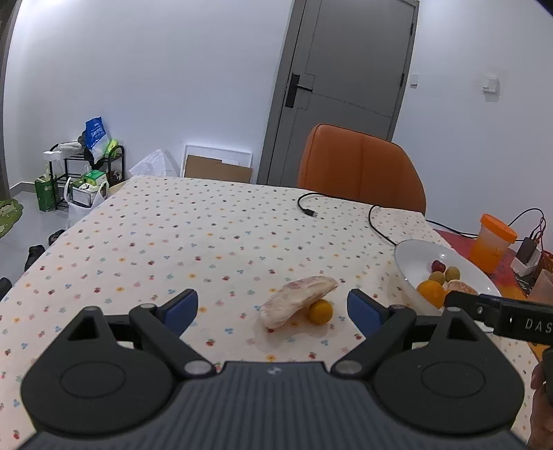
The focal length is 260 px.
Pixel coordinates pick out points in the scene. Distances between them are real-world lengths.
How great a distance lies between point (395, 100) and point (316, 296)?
180.0cm

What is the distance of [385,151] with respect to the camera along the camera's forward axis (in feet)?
2.357

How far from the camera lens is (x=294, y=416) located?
0.043 metres

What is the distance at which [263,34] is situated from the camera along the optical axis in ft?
4.196

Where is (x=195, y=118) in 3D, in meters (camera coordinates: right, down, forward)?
(-0.515, -0.732, 1.517)

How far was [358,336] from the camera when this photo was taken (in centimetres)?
22.9

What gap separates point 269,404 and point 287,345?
0.176 m

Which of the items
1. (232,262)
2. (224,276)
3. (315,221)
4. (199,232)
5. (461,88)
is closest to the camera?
(224,276)

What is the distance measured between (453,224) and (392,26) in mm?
1414

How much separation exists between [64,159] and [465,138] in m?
2.635

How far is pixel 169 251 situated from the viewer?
291 mm

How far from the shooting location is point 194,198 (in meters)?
0.434

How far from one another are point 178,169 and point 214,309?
160.3cm

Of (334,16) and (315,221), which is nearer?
(315,221)

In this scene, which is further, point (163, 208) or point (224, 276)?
point (163, 208)

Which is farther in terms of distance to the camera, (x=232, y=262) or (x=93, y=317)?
(x=232, y=262)

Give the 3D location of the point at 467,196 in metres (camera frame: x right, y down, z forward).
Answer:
(0.890, -0.153, 0.925)

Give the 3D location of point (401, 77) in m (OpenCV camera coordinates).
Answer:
(0.903, -1.081, 1.415)

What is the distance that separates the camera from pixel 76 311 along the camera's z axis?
17.7cm

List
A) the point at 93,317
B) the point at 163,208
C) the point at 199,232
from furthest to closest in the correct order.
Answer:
1. the point at 163,208
2. the point at 199,232
3. the point at 93,317

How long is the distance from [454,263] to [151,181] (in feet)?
1.891

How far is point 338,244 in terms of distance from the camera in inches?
15.09

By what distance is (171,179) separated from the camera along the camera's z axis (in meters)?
0.490
